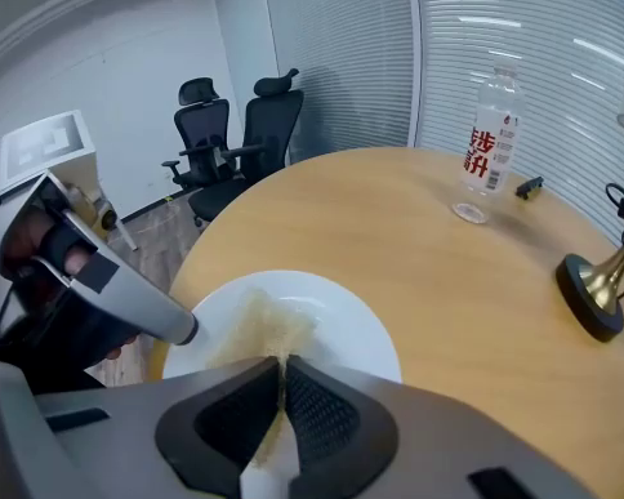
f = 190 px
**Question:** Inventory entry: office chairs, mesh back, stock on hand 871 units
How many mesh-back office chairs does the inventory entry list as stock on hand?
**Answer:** The entry lists 871 units.

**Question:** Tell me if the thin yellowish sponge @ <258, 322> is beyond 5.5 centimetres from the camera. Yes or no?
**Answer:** Yes.

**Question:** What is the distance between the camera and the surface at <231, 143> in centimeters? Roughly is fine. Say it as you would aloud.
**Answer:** Two hundred twenty-four centimetres.

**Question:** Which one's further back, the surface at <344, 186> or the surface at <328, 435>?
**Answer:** The surface at <344, 186>.

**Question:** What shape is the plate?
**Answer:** The plate is round.

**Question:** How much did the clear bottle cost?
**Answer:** I can't tell the bottle's price from the photo.

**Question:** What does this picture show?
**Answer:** A gripper holds a thin yellowish piece over a white plate on a wooden table, with a clear bottle on the table and office chairs in the background.

